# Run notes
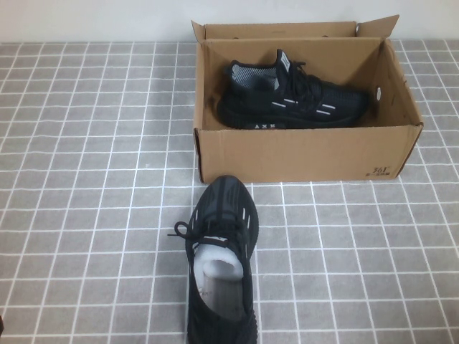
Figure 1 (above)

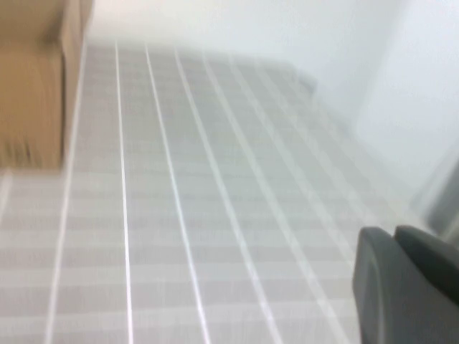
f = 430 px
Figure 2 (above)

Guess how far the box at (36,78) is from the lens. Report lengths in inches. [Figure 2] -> 13.2 inches
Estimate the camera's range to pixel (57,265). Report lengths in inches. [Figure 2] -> 11.9 inches
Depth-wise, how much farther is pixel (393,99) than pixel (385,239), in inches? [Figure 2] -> 22.5 inches
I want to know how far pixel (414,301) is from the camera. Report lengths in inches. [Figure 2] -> 2.6 inches
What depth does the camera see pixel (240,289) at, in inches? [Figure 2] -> 12.5 inches
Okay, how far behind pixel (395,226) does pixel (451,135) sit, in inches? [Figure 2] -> 6.0 inches
